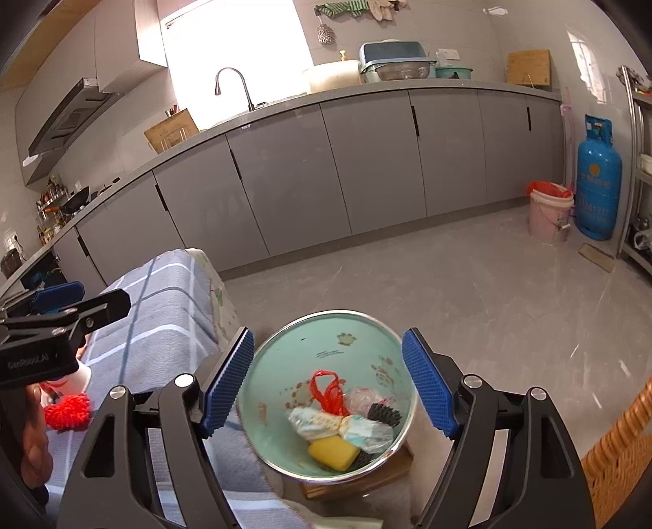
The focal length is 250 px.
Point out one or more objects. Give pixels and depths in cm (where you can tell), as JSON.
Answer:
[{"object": "yellow sponge", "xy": [332, 451], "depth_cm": 29.4}, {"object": "black scrubber", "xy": [385, 412], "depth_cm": 31.7}, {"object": "red net bag", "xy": [326, 391]}, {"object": "mint green bowl", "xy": [285, 366], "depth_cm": 35.1}, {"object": "checked-cloth table", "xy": [171, 309], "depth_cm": 29.1}]

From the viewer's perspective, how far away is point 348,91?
860 millimetres

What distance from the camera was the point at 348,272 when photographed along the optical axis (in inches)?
44.05

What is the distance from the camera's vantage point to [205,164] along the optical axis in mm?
974

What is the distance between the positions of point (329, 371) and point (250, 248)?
3.104ft

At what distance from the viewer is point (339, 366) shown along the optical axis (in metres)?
0.389

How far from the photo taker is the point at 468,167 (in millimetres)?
1066

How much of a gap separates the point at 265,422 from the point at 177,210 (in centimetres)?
112.7

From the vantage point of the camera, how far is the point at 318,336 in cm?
35.7

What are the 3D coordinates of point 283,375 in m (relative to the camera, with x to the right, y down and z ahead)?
(-0.065, 0.164, 0.350)

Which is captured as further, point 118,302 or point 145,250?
point 145,250

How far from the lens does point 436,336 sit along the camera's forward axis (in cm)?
71.5

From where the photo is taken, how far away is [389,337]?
11.20 inches

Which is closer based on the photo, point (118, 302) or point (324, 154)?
point (118, 302)

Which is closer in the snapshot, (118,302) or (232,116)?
(118,302)

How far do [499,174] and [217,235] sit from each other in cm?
154.6

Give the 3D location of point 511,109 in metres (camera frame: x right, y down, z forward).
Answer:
(1.004, -0.859, 0.880)

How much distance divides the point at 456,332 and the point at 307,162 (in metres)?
0.884
